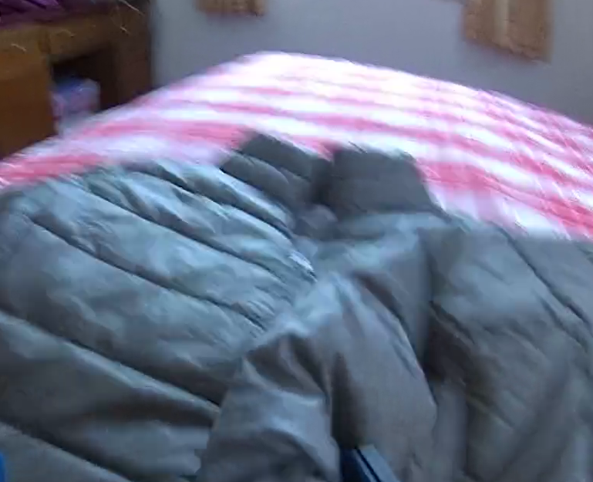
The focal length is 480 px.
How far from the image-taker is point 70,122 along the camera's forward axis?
6.153ft

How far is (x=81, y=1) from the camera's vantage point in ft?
5.577

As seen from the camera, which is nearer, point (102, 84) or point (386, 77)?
point (386, 77)

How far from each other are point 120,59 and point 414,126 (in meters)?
1.792

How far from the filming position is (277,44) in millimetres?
2296

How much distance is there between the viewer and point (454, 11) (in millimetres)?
2000

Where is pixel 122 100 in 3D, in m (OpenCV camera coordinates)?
(-0.835, -0.738, 2.206)

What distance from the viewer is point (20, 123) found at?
5.052 ft

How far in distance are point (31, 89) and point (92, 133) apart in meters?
1.197

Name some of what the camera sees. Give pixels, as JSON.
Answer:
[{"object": "grey quilted jacket", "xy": [66, 320]}]

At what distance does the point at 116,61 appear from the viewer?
2.064m

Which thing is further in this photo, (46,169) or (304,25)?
(304,25)

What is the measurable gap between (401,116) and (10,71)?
1392mm

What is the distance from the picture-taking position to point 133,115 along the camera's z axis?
73.8 cm

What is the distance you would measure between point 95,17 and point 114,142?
1611mm

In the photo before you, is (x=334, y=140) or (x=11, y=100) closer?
(x=334, y=140)

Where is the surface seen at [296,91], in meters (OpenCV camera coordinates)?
(0.013, -0.307, 0.941)

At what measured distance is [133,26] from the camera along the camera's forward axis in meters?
2.115
